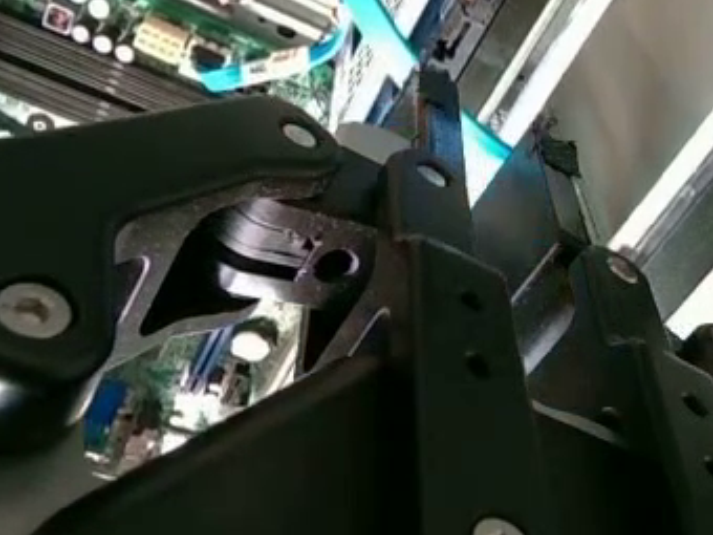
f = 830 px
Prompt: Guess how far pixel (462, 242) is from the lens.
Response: Roughly 10.8 cm

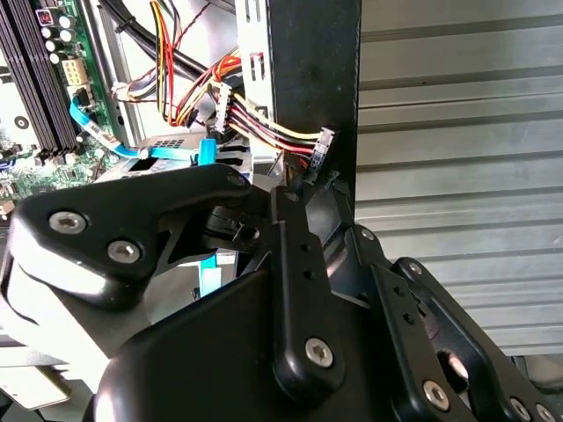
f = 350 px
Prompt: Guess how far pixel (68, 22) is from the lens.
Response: Roughly 27.2 cm

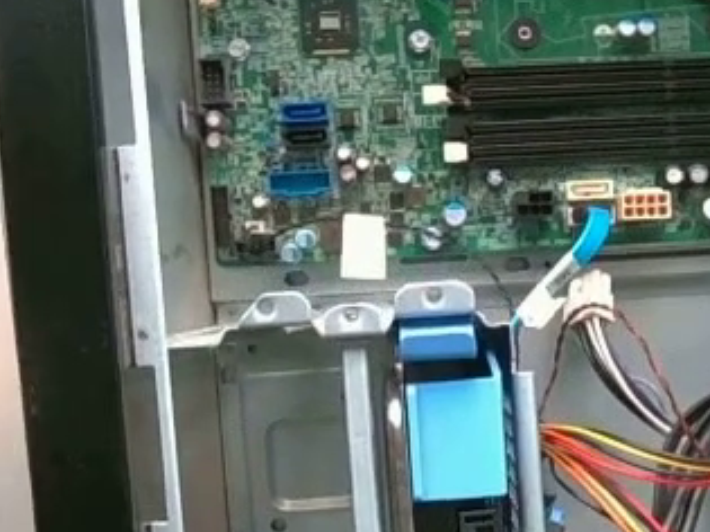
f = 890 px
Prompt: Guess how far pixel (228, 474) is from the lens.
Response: Roughly 35.9 cm

